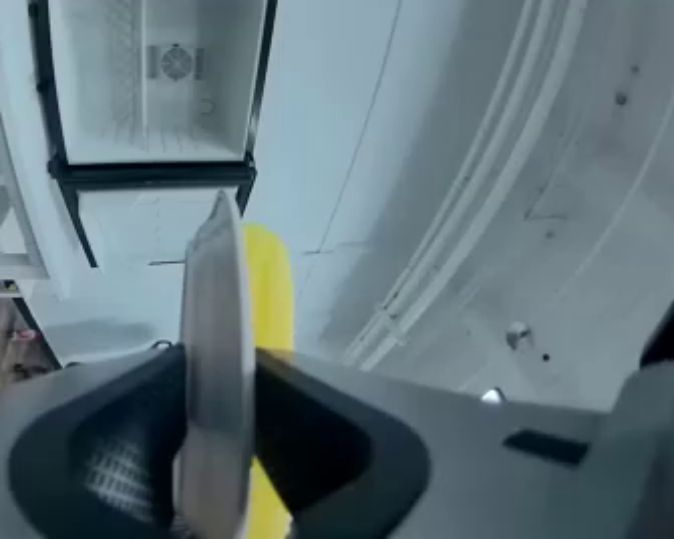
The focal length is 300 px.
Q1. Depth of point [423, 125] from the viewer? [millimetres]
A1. 1821 millimetres.

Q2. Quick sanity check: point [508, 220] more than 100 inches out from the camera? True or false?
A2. False.

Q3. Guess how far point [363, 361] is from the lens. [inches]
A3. 121.4 inches.

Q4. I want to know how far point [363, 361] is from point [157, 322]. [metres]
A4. 1.933 metres.

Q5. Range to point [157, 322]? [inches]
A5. 79.5 inches.

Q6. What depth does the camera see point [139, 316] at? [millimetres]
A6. 1884 millimetres.

